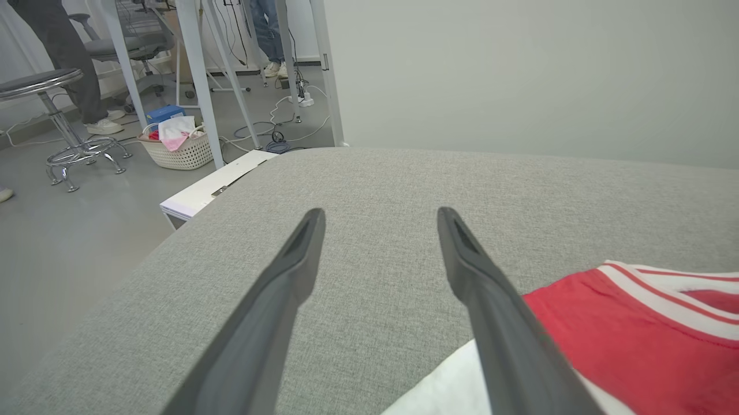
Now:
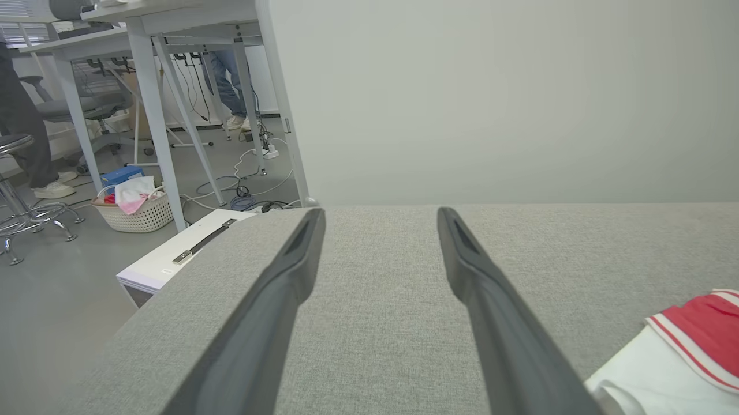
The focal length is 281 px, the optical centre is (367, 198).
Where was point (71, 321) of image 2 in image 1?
[121, 244]
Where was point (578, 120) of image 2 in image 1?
[661, 69]
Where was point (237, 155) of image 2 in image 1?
[273, 102]
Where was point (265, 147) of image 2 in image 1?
[301, 95]
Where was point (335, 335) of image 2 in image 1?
[368, 264]
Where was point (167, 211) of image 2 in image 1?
[207, 151]
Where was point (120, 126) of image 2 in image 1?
[163, 68]
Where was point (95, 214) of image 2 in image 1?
[141, 150]
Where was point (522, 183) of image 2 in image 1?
[580, 140]
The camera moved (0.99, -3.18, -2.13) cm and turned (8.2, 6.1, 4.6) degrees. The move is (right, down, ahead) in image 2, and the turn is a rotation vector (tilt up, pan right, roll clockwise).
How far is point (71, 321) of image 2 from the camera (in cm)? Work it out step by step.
Match in image 1: (121, 244)
Lens distortion: too large to triangulate
Depth ~ 78.1 cm
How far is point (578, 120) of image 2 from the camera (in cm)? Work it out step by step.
Match in image 1: (661, 69)
Lens distortion: too large to triangulate
Depth ~ 54.8 cm
